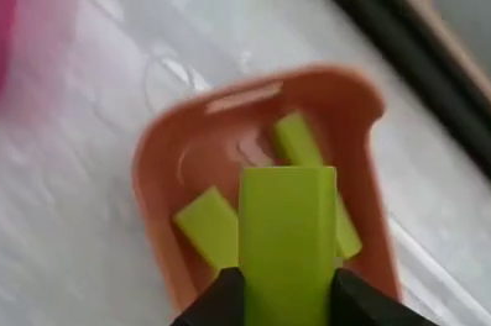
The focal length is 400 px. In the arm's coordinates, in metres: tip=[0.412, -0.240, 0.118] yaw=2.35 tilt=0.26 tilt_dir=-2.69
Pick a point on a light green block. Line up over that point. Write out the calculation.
Light green block: pixel (286, 284)
Where the gripper would land: (282, 291)
Error right in the image ≈ -0.001 m
Error up in the image ≈ 0.006 m
Image right, in the arm's axes = (cos(yaw), sin(yaw)) = (cos(2.35), sin(2.35)) = (-0.703, 0.711)
Image up, in the arm's axes = (-sin(yaw), cos(yaw)) = (-0.711, -0.703)
Move = error right · image right + error up · image up = -0.001 · (-0.703, 0.711) + 0.006 · (-0.711, -0.703) = (-0.004, -0.005) m
Goal = tip + move = (0.412, -0.240) + (-0.004, -0.005) = (0.408, -0.245) m
Length of the move = √((-0.004)² + (-0.005)²) = 0.006 m
Lined up before moving (within 0.02 m)? 0.006 < 0.02, so yes
